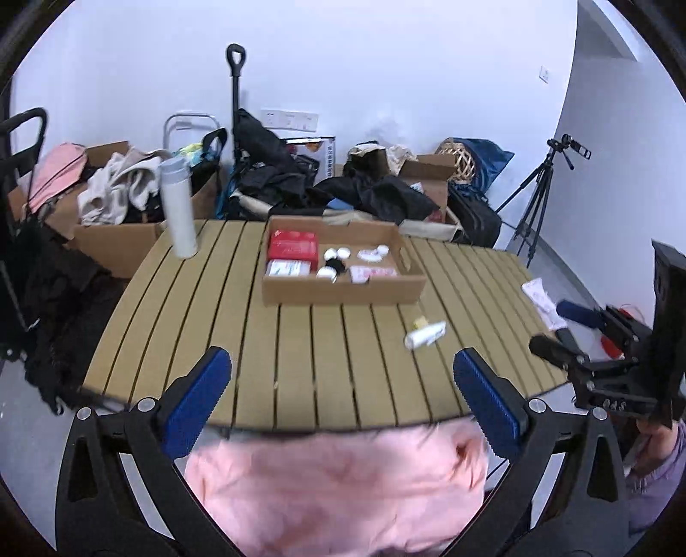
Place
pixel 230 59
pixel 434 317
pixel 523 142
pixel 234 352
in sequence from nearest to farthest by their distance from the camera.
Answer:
pixel 234 352 → pixel 434 317 → pixel 230 59 → pixel 523 142

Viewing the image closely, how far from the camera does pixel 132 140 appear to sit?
0.876m

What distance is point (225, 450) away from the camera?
26.5cm

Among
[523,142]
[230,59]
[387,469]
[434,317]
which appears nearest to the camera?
[387,469]

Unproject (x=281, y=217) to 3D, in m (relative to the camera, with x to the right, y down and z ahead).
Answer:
(-0.136, -0.127, 0.594)

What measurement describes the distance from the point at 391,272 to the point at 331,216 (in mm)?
287

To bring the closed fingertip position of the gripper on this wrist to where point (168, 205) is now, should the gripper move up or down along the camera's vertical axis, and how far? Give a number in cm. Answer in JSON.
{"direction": "up", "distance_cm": 17.1}

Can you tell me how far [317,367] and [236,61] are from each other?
0.983 m

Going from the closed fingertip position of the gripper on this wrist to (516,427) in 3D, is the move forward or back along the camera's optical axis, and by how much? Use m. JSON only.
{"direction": "back", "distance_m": 0.075}

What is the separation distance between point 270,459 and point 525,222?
1.607 metres

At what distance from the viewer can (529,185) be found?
1188 millimetres

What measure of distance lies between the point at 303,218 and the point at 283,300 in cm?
22.0

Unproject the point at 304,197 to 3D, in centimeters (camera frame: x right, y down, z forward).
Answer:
(-10.8, -22.5, 76.8)

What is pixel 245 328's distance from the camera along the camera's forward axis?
431mm

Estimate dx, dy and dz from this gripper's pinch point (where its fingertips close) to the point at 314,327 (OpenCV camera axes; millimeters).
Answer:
(-45, 62, 328)

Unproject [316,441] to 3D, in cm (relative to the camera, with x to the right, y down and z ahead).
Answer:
(-2.5, 17.7, 23.7)

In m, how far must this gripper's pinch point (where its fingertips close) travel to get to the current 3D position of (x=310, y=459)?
0.181

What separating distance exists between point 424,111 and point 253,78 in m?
0.764

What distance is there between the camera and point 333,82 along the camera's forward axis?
0.904 meters

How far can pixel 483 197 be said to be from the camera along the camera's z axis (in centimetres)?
106.3

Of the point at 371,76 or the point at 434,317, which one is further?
the point at 371,76

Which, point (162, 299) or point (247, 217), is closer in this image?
point (162, 299)

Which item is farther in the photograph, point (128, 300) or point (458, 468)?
point (128, 300)

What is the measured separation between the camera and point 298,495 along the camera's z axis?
0.603ft

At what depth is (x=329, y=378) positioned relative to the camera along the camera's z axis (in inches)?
15.20

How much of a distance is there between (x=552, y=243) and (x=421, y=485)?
282.8 centimetres

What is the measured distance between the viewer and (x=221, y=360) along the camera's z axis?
0.099 metres
